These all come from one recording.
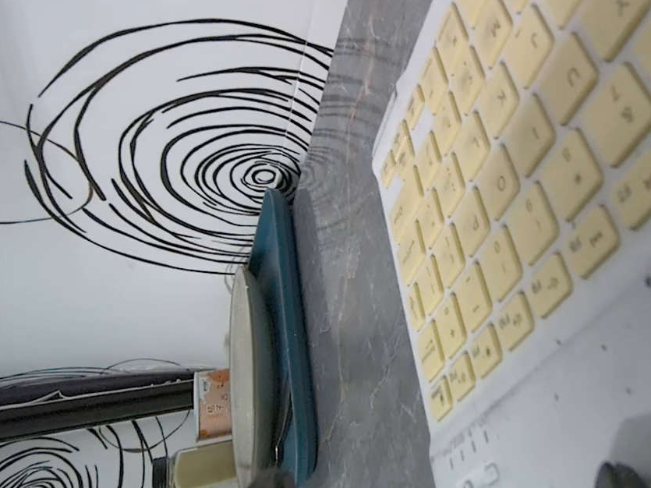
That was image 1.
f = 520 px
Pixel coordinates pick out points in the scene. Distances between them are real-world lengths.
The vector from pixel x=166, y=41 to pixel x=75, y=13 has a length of 49 millimeters.
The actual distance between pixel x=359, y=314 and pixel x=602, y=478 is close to 192 millimeters.
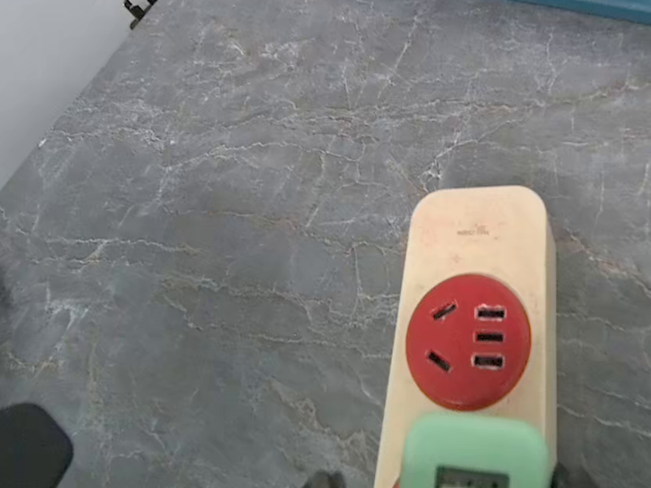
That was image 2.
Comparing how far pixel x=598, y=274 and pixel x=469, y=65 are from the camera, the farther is pixel x=469, y=65.
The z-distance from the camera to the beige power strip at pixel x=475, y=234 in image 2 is 160 millimeters.
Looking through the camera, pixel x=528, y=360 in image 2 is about 138 millimeters away.
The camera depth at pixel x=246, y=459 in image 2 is 201 millimeters.
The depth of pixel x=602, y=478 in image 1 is 90 millimeters.
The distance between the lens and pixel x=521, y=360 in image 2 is 137 millimeters.
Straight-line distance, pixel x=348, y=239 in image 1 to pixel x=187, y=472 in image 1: 438 millimeters.
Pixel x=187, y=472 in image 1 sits 636 millimeters from the camera.
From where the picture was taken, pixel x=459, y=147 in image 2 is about 211 millimeters away.
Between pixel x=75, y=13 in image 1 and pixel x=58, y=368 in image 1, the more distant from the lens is pixel x=58, y=368 in image 1.
